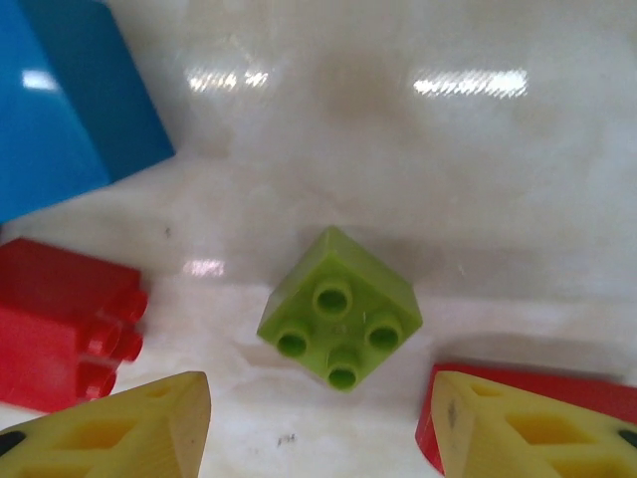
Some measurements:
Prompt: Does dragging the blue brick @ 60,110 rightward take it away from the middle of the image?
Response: No.

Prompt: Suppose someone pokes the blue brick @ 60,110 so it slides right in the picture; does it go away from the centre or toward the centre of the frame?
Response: Toward the centre.

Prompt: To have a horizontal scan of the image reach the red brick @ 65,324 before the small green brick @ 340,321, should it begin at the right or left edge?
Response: Left.

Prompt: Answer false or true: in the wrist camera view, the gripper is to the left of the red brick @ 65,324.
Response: False.

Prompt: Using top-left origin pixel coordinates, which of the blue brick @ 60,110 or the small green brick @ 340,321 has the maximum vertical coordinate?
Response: The small green brick.

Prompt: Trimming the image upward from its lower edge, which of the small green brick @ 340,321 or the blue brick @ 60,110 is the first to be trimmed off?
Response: The small green brick.

